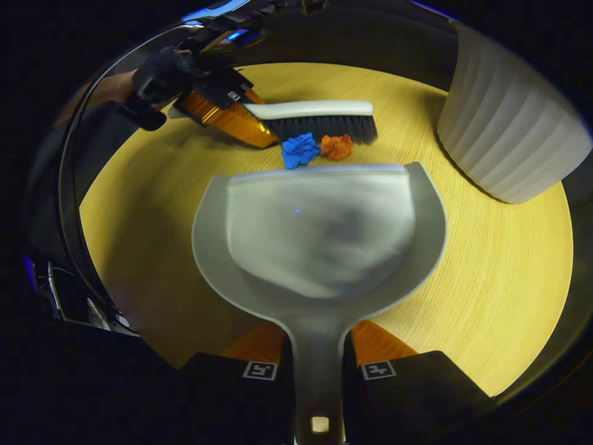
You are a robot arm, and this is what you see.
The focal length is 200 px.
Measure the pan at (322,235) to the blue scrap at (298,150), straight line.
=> 3.9 inches
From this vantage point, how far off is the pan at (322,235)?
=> 6.7 inches
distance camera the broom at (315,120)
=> 7.4 inches
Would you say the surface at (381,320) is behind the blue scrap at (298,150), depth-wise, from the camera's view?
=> no
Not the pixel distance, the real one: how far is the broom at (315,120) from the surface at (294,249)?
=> 6.0 inches
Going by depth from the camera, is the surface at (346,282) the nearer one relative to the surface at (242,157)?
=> yes
